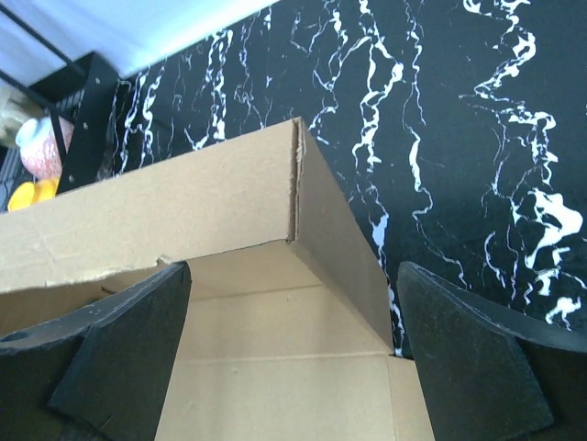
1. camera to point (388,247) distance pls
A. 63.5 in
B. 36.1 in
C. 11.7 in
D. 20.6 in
C
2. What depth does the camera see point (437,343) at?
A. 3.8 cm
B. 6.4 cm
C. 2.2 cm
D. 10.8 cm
D
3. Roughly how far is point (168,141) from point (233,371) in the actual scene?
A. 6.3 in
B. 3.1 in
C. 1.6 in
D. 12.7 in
D
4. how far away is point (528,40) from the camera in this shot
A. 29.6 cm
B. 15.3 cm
A
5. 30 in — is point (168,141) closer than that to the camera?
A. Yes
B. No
A
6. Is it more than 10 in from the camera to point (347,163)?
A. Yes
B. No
A
